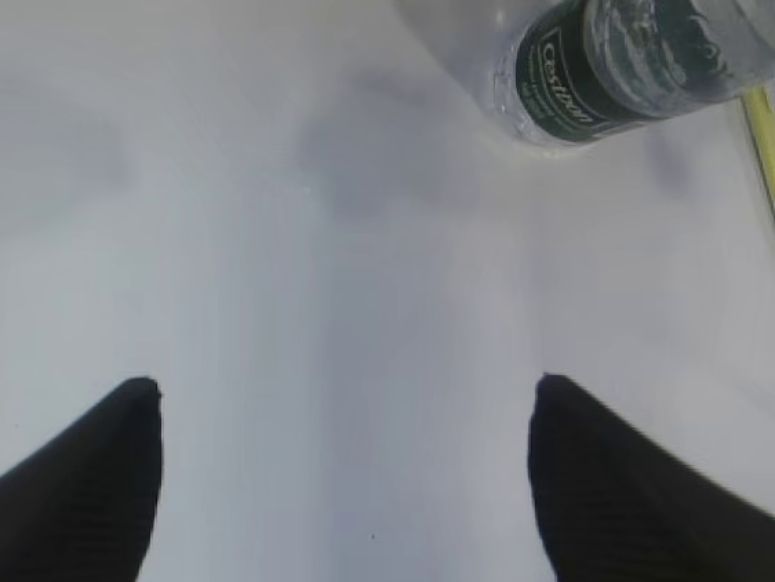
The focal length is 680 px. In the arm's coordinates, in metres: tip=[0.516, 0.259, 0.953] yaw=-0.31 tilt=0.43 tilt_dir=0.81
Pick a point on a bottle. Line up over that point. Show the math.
Bottle: at (669, 35)
Where the gripper would land: (260, 325)
Gap right in the image ~ 0.112 m
Gap up in the image ~ 0.098 m
Image right, in the arm's axes = (cos(yaw), sin(yaw)) = (cos(-0.31), sin(-0.31)) = (0.952, -0.305)
Image up, in the arm's axes = (-sin(yaw), cos(yaw)) = (0.305, 0.952)
Move = gap right * image right + gap up * image up = 0.112 * (0.952, -0.305) + 0.098 * (0.305, 0.952) = (0.137, 0.059) m
Target = tip + move = (0.516, 0.259) + (0.137, 0.059) = (0.653, 0.318) m
Length of the move = sqrt(0.137**2 + 0.059**2) = 0.149 m
Lined up to begin with (within 0.02 m)? 0.149 >= 0.02, so no
